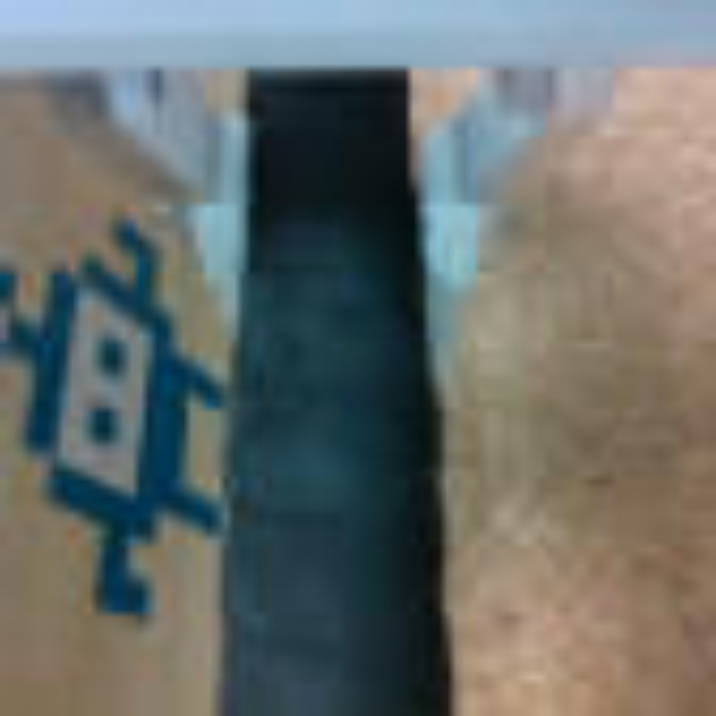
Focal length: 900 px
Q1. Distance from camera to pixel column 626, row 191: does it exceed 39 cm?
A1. no

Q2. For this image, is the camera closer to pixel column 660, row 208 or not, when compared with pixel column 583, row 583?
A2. no

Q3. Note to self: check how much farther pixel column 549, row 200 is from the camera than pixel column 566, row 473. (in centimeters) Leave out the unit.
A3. 4.1

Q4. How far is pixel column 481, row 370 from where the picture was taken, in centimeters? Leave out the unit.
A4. 28.7

